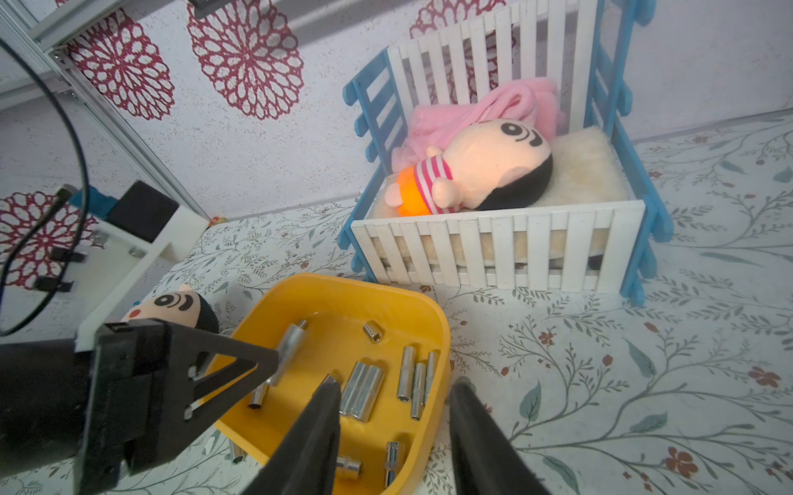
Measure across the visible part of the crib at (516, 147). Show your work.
Actual size ≈ 30.2 cm
Edge pixels: (368, 143), (636, 152)
Size in the image = √((636 - 368)² + (152 - 143)²) = 268 px
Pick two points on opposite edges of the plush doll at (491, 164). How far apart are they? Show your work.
Actual size ≈ 16.0 cm
Edge pixels: (401, 171), (551, 160)
Size in the image = √((551 - 401)² + (171 - 160)²) = 150 px
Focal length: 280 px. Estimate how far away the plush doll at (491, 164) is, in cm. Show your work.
Depth = focal length × actual size / size in the image = 280 × 16.0 / 150 = 29.9 cm
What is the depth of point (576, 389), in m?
0.234
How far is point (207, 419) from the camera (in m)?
0.171
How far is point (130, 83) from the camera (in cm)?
58.1
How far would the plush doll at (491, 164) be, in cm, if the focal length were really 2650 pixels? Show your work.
Depth = focal length × actual size / size in the image = 2650 × 16.0 / 150 = 282.7 cm
